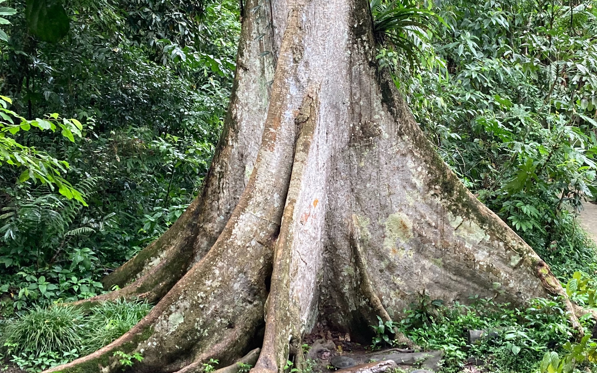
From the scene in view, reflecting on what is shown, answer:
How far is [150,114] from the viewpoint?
980cm

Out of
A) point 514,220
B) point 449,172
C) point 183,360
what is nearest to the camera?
point 183,360

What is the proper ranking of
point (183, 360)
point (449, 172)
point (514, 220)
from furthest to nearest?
point (514, 220)
point (449, 172)
point (183, 360)

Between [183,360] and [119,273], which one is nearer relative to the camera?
[183,360]

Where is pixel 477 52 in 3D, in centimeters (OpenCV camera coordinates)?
(277, -208, 969)

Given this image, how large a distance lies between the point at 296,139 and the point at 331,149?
1.60 ft

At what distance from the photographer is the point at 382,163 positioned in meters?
6.51

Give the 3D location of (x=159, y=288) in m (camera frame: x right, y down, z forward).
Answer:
(-1.40, 1.03, 6.78)

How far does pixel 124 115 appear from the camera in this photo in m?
9.58

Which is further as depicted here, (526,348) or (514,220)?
(514,220)

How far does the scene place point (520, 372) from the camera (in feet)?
18.0

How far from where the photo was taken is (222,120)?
1011cm

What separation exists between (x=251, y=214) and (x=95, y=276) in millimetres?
2852

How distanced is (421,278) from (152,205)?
440cm

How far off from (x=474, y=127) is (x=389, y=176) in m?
3.31

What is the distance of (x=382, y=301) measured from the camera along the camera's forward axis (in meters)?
6.50

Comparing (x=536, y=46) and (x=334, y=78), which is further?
(x=536, y=46)

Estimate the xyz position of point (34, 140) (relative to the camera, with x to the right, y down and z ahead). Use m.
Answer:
(-3.34, -0.59, 8.64)

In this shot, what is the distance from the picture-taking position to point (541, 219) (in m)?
9.40

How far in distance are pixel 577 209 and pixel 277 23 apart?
20.6ft

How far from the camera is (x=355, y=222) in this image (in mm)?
6496

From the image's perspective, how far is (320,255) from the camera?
20.6 feet

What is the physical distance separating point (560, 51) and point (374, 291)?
18.3ft
